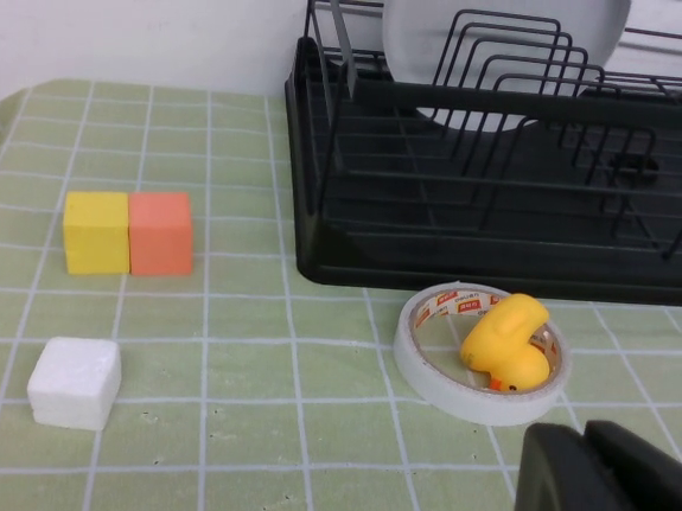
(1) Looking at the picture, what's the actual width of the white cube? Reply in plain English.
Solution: I'd put it at 4 centimeters.
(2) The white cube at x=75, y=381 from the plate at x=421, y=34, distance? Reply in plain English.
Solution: That's roughly 43 centimeters.
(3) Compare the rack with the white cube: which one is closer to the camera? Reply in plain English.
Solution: The white cube is in front.
